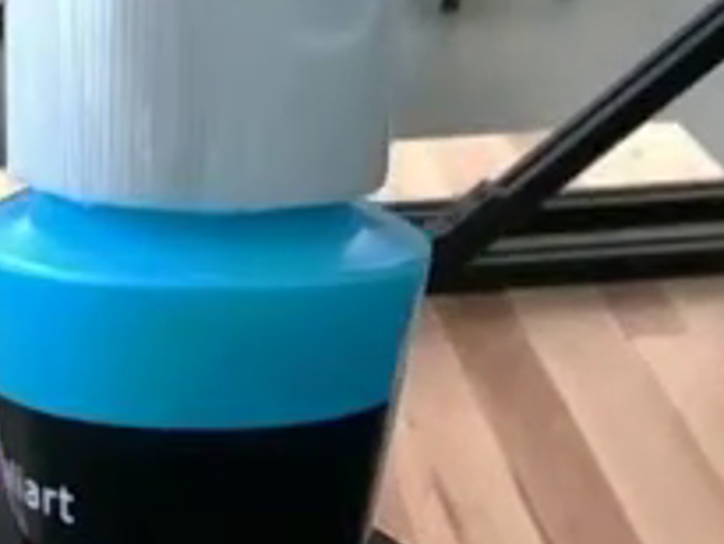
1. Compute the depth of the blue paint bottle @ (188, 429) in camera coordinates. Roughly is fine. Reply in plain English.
The camera's distance to the blue paint bottle @ (188, 429) comes out to 0.07 m.
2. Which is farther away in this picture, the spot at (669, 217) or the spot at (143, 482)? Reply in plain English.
Looking at the spot at (669, 217) and the spot at (143, 482), the one further back is the spot at (669, 217).
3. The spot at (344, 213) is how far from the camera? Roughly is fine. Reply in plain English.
From where the picture was taken, the spot at (344, 213) is about 0.08 m away.
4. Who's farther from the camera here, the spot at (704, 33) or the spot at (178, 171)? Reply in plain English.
Out of the spot at (704, 33) and the spot at (178, 171), the one further from the camera is the spot at (704, 33).
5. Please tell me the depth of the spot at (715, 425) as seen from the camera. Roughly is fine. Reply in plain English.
The scene depth at the spot at (715, 425) is 0.63 m.
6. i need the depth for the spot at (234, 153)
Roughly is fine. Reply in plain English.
The spot at (234, 153) is at a depth of 0.07 m.
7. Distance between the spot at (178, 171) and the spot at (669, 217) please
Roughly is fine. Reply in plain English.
The estimated distance from the spot at (669, 217) to the spot at (178, 171) is 0.73 m.
